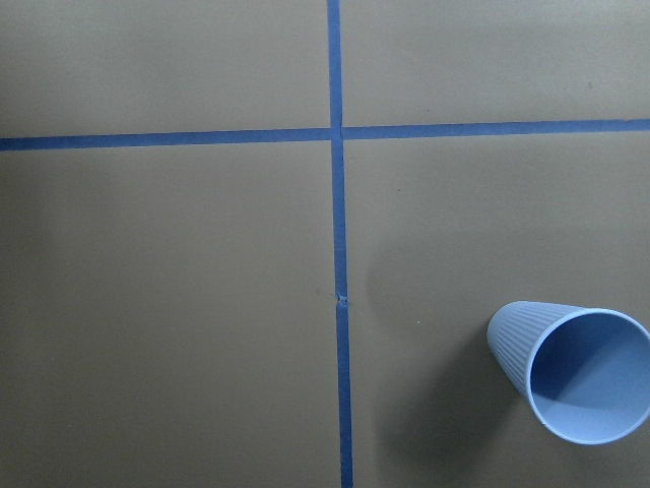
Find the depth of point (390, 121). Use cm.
roughly 37.6 centimetres
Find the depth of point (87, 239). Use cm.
roughly 37.7 centimetres
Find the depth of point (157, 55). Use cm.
roughly 37.2 centimetres
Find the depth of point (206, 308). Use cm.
roughly 38.0 centimetres
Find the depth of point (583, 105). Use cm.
roughly 37.7 centimetres
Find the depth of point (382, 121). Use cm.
roughly 37.6 centimetres
